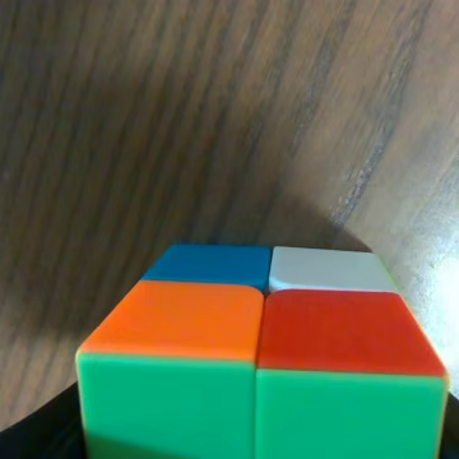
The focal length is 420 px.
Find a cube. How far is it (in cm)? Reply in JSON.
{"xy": [352, 375], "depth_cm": 5.6}
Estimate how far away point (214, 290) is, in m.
0.076
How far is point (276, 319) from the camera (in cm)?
6.8
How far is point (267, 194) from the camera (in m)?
0.096
